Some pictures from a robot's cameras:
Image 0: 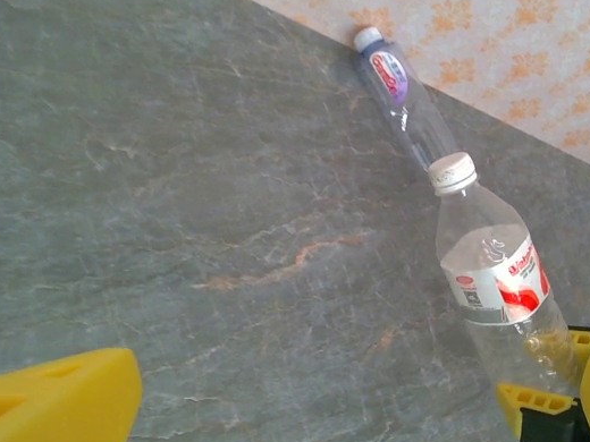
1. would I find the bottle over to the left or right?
right
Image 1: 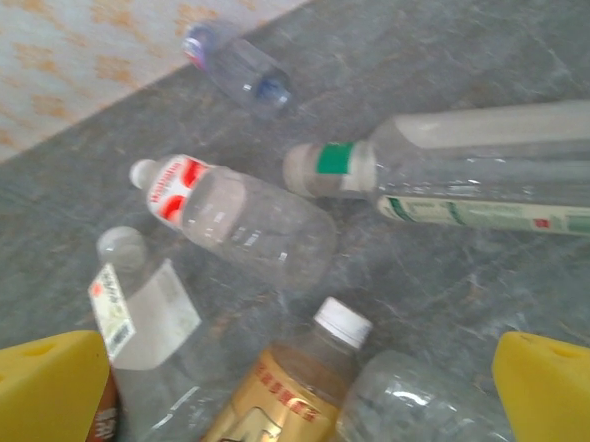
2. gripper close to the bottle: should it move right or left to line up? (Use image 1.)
right
